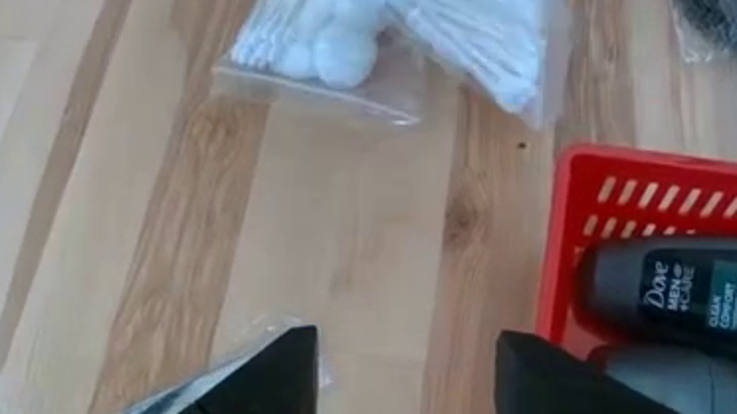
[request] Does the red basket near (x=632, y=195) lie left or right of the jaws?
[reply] right
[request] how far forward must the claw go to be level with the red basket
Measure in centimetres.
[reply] 12.2
